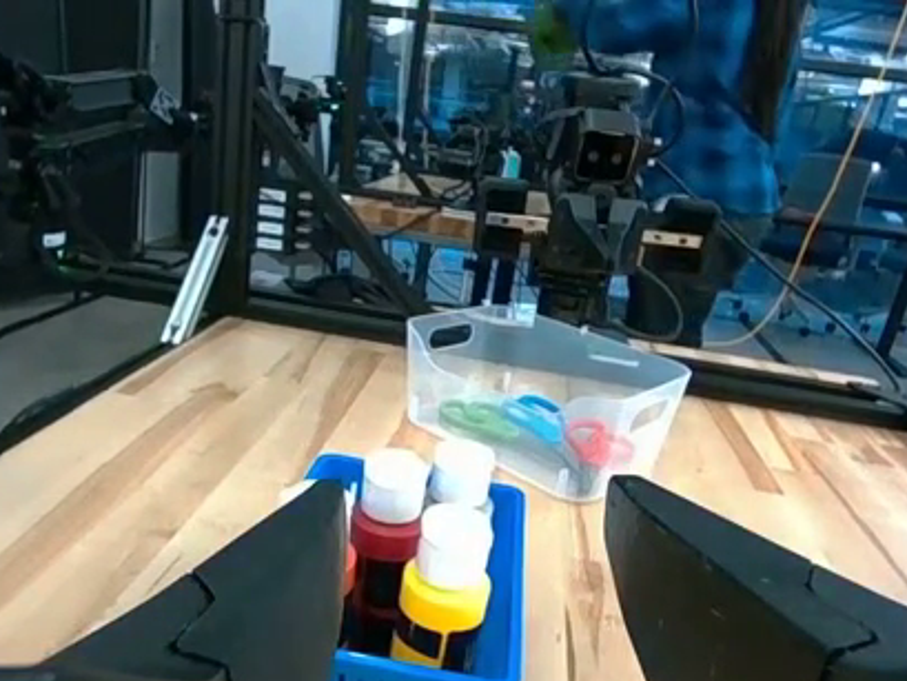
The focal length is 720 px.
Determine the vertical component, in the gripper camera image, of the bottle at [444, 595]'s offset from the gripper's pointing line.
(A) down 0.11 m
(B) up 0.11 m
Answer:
(A) down 0.11 m
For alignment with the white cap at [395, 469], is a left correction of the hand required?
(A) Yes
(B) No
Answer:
(A) Yes
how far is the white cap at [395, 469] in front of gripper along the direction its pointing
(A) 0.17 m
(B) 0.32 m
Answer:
(A) 0.17 m
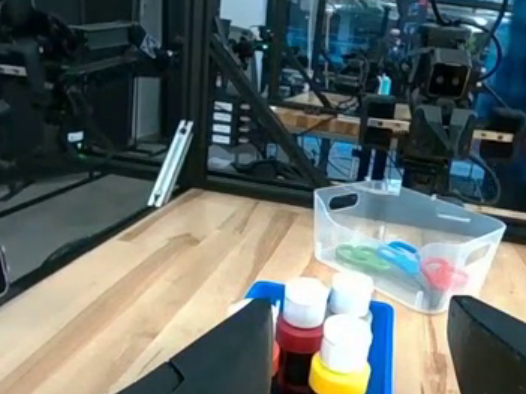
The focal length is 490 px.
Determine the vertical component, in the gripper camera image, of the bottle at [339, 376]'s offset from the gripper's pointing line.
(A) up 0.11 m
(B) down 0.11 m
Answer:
(B) down 0.11 m
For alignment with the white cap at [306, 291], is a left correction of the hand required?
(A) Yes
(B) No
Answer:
(A) Yes
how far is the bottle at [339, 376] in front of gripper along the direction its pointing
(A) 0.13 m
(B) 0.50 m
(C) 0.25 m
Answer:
(A) 0.13 m
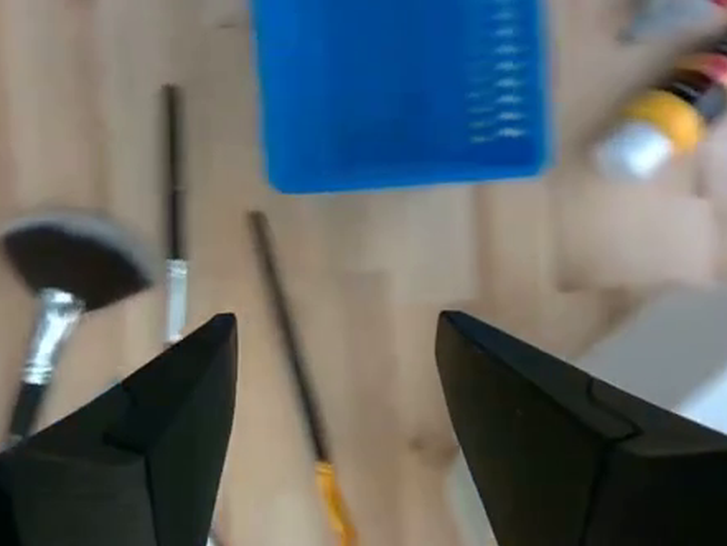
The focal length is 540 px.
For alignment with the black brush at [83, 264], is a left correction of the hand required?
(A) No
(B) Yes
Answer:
(B) Yes
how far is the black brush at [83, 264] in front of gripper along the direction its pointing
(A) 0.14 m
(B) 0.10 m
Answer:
(A) 0.14 m
